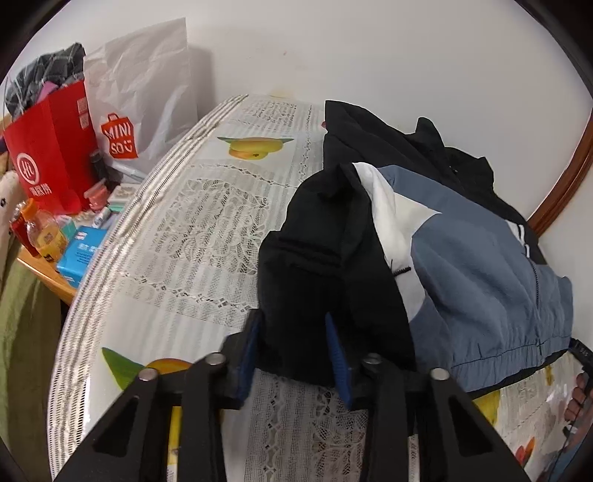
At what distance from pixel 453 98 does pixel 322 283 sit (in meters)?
0.473

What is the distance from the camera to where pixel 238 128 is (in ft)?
0.792

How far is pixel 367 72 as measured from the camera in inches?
11.37

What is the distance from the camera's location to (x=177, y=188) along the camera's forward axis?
168 millimetres

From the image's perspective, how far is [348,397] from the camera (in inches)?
2.45

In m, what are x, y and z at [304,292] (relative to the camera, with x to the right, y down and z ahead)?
(0.005, 0.016, 0.101)

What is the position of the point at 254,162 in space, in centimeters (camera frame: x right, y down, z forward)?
(-3.8, -9.0, 20.4)

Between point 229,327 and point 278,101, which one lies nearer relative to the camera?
point 229,327

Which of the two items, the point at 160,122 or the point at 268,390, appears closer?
the point at 268,390

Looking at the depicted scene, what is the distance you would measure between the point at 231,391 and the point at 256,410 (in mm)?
50

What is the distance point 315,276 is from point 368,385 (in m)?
0.051

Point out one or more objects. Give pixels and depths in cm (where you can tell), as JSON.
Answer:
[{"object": "white shopping bag", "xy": [141, 96], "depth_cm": 23.2}, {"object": "bottle", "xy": [41, 230]}, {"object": "red bag", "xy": [52, 148]}, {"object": "jacket", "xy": [482, 267]}, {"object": "table", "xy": [208, 230], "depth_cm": 15.1}, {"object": "blue box", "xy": [80, 256]}]

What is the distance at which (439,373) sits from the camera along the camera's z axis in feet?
0.203

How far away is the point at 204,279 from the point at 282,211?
0.082 meters

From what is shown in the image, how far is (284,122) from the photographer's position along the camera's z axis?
27.1cm

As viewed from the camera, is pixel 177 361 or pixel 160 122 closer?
pixel 177 361

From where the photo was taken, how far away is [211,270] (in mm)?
135

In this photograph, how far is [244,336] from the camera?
0.087 meters
